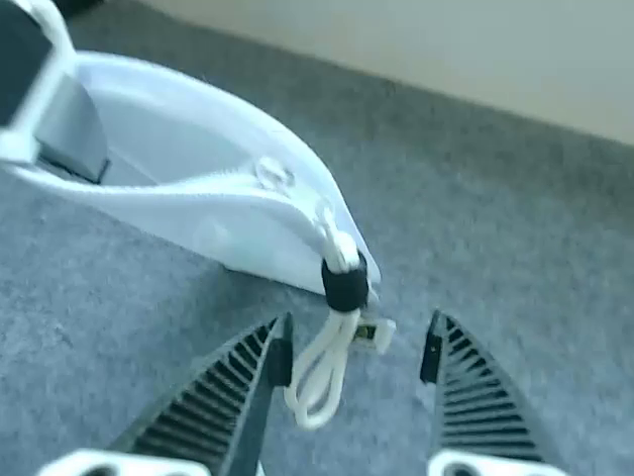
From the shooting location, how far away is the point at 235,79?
0.499 m

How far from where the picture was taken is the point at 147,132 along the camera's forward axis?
0.576 feet

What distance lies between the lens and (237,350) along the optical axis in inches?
4.38

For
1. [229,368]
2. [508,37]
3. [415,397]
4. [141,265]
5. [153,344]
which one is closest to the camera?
[229,368]

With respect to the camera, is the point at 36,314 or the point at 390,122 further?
the point at 390,122

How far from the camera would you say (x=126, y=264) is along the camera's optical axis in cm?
34.7

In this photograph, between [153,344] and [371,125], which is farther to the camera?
[371,125]

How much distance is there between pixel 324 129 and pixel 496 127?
0.161 metres

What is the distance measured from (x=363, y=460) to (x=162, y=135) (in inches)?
7.83

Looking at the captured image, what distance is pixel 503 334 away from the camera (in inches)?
11.60

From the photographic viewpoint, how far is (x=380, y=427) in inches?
10.35

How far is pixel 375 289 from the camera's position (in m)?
0.321

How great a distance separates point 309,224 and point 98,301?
229 mm

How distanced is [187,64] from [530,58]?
0.360 meters

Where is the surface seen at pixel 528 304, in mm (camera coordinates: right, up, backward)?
(144, -45, -307)

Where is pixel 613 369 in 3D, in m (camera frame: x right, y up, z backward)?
(0.182, -0.081, -0.276)

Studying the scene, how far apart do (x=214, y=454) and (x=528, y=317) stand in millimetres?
273

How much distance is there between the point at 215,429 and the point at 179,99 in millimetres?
114

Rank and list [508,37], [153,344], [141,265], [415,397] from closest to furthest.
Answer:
[415,397] → [153,344] → [141,265] → [508,37]

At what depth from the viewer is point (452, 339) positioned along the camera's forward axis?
0.375ft

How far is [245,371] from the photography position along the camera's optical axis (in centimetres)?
10.5

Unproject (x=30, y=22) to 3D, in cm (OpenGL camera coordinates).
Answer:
(-8.5, 6.4, -13.7)

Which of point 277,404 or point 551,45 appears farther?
point 551,45
